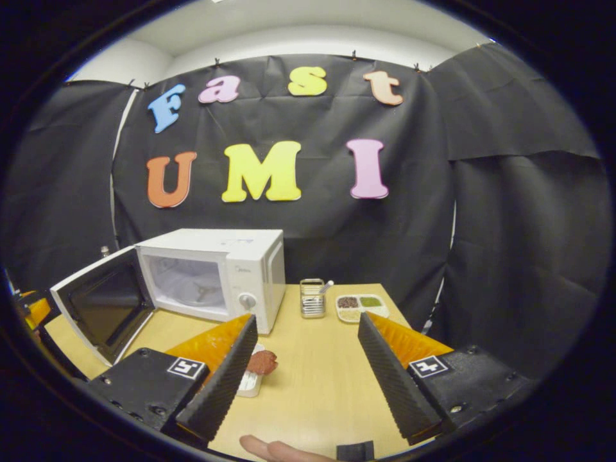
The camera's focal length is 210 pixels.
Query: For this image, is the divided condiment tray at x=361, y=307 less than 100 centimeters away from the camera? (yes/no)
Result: Yes
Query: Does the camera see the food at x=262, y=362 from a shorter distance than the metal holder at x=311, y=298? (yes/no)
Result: Yes
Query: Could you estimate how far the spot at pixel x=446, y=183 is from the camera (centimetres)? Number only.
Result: 77.0
